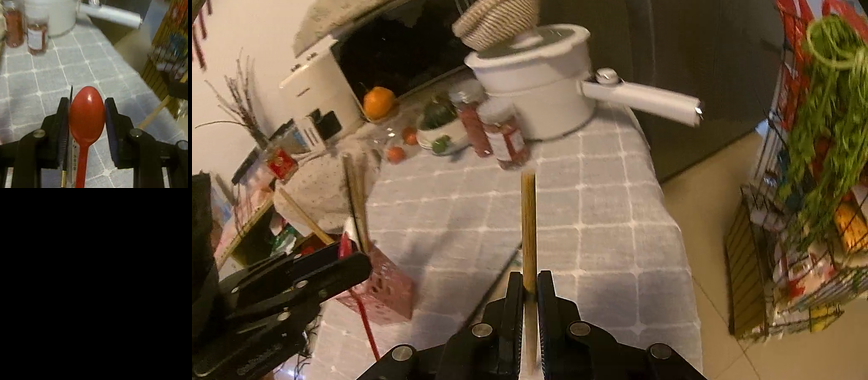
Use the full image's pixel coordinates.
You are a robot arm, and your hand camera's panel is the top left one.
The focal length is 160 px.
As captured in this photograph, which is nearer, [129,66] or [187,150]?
[187,150]

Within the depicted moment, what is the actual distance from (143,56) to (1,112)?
3.120ft

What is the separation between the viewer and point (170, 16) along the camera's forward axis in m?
0.516

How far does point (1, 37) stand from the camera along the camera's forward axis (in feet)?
1.313

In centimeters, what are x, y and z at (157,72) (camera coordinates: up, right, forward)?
(8.3, 26.6, 64.0)

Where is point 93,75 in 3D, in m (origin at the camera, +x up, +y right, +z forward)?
(0.048, -0.001, 0.417)

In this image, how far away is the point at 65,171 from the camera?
26.2 centimetres

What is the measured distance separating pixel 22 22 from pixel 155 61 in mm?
540

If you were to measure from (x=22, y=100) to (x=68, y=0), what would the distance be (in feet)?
0.951

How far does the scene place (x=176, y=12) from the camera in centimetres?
47.6

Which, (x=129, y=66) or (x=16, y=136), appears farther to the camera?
(x=129, y=66)

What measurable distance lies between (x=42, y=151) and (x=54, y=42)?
0.435 meters

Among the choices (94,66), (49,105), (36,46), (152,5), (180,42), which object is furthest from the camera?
(152,5)

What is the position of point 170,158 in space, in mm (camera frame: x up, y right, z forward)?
(-35, 39, 71)

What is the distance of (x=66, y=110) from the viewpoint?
0.114 metres

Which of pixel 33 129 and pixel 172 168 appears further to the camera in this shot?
pixel 33 129

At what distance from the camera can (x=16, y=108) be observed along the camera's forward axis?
316 mm

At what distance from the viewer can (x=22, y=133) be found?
0.289m

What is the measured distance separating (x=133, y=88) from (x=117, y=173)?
0.727ft

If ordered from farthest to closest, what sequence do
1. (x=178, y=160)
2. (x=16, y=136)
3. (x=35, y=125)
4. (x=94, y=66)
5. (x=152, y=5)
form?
(x=152, y=5), (x=94, y=66), (x=35, y=125), (x=16, y=136), (x=178, y=160)

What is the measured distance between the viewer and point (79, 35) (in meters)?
0.504

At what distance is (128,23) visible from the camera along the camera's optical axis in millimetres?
455

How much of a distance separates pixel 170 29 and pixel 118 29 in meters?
0.466
